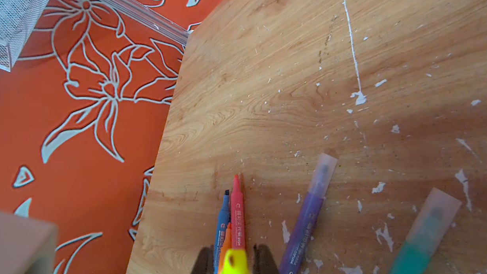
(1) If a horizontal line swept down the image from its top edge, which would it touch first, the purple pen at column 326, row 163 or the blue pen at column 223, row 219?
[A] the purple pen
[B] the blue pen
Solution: [A]
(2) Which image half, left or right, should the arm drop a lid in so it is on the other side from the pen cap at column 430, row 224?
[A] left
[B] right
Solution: [A]
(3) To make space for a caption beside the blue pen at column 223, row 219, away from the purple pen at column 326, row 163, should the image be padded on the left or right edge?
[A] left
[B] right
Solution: [A]
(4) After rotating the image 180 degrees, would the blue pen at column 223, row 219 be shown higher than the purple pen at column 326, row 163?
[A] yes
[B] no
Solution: [A]
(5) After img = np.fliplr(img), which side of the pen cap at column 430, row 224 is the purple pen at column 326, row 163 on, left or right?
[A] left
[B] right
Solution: [B]
